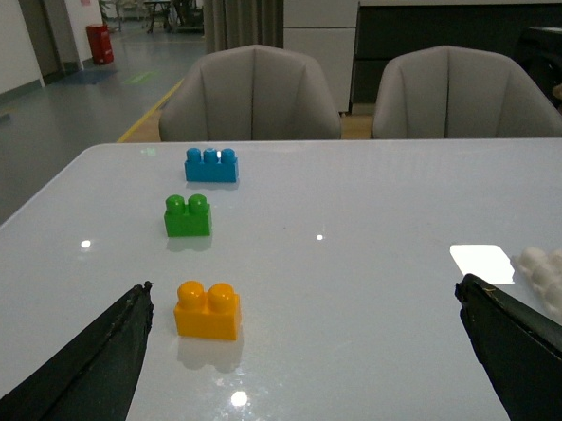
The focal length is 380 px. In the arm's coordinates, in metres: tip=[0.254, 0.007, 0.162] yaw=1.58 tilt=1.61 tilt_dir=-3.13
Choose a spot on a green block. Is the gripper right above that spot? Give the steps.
Green block: at (188, 216)
Where the gripper would land: below the image
Gap right in the image ≈ -0.104 m
Gap up in the image ≈ 0.384 m
Image right, in the arm's axes = (cos(yaw), sin(yaw)) = (cos(1.58), sin(1.58)) = (-0.009, 1.000)
Image up, in the arm's axes = (-sin(yaw), cos(yaw)) = (-1.000, -0.009)
Move = gap right × image right + gap up × image up = -0.104 × (-0.009, 1.000) + 0.384 × (-1.000, -0.009) = (-0.383, -0.107) m
Target = tip + move = (0.254, 0.007) + (-0.383, -0.107) = (-0.129, -0.100) m
Distance to move = √((-0.383)² + (-0.107)²) = 0.398 m
Lined up (within 0.02 m)? 0.398 ≥ 0.02, so no
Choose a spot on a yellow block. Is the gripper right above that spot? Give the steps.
Yellow block: at (208, 309)
Where the gripper would land: below the image
Gap right in the image ≈ -0.055 m
Gap up in the image ≈ 0.205 m
Image right, in the arm's axes = (cos(yaw), sin(yaw)) = (cos(1.58), sin(1.58)) = (-0.009, 1.000)
Image up, in the arm's axes = (-sin(yaw), cos(yaw)) = (-1.000, -0.009)
Move = gap right × image right + gap up × image up = -0.055 × (-0.009, 1.000) + 0.205 × (-1.000, -0.009) = (-0.205, -0.057) m
Target = tip + move = (0.254, 0.007) + (-0.205, -0.057) = (0.049, -0.050) m
Distance to move = √((-0.205)² + (-0.057)²) = 0.213 m
Lined up (within 0.02 m)? 0.213 ≥ 0.02, so no
